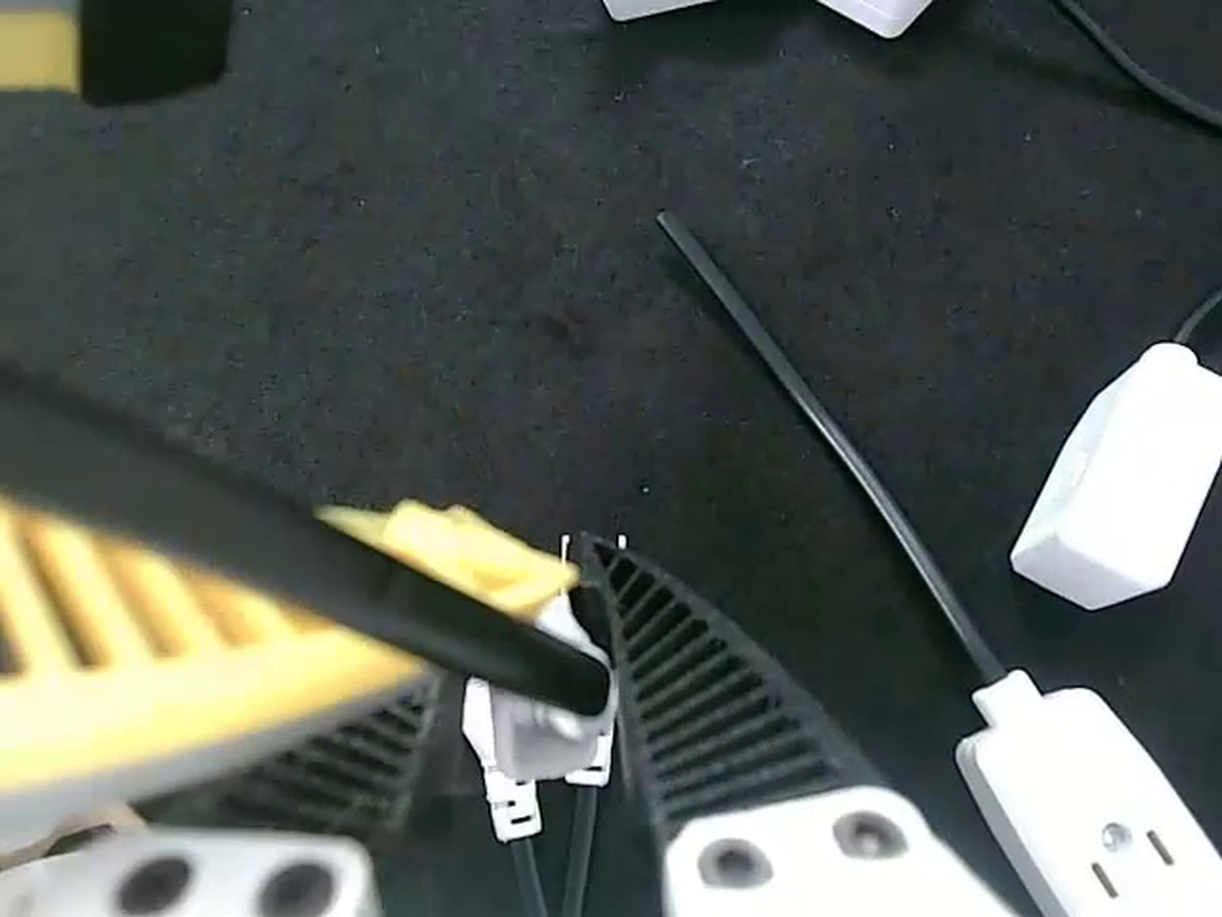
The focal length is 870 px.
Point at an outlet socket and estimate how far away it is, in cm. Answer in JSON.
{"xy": [1089, 812], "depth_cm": 15.6}
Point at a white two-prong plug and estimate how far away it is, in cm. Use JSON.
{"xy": [514, 803], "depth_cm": 18.4}
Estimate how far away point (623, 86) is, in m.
0.238
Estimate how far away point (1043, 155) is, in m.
0.217
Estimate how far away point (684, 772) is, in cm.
8.8
